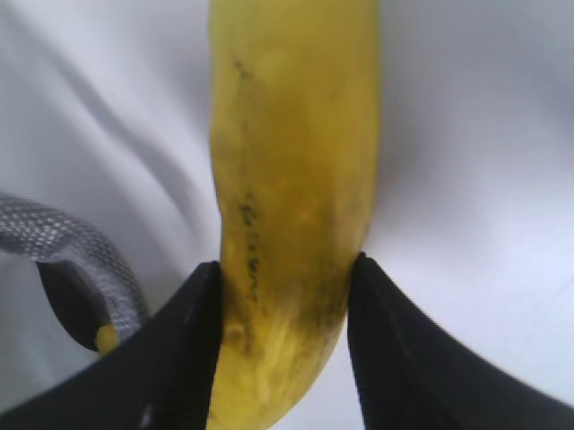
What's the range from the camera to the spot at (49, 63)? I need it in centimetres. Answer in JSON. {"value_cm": 15.3}
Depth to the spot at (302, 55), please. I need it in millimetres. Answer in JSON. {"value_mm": 83}
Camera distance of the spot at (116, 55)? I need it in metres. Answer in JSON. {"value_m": 0.139}
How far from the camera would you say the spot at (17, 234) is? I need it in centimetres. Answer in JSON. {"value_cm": 12.7}
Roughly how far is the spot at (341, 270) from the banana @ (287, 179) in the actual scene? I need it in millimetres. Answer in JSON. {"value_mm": 27}
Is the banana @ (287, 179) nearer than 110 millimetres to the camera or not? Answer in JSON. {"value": true}
